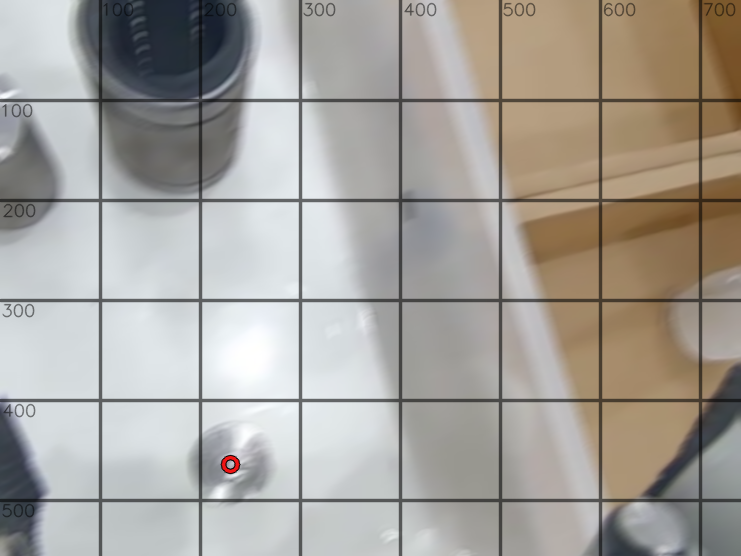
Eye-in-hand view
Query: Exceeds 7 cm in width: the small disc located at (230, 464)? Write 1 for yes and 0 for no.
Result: 0
